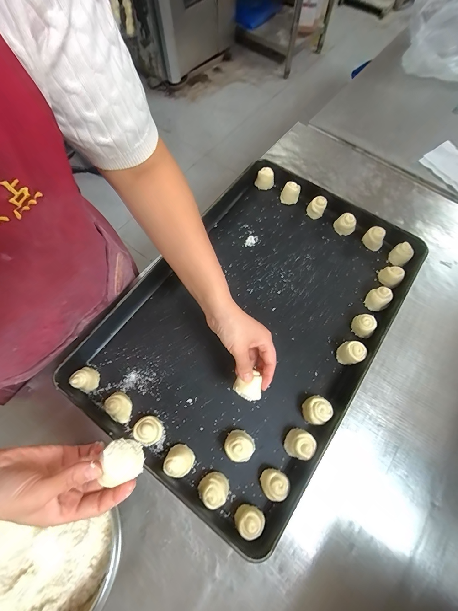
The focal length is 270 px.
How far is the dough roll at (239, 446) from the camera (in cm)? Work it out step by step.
Endpoints: (239, 429), (239, 463)
Physical size ≈ 5.0 cm
Apparent size = 463 − 429 = 34 px
Distance from the camera = focal length × physical size / apparent size = 270 × 5.0 / 34 = 39.7 cm
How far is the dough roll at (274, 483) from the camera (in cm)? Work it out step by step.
Endpoints: (274, 468), (274, 502)
Physical size ≈ 4.9 cm
Apparent size = 502 − 468 = 34 px
Distance from the camera = focal length × physical size / apparent size = 270 × 4.9 / 34 = 38.9 cm
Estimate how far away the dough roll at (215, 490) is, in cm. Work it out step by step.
Endpoints: (213, 471), (213, 510)
Physical size ≈ 5.6 cm
Apparent size = 510 − 471 = 39 px
Distance from the camera = focal length × physical size / apparent size = 270 × 5.6 / 39 = 38.8 cm
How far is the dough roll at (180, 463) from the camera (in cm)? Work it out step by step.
Endpoints: (178, 443), (178, 478)
Physical size ≈ 5.2 cm
Apparent size = 478 − 443 = 35 px
Distance from the camera = focal length × physical size / apparent size = 270 × 5.2 / 35 = 40.1 cm
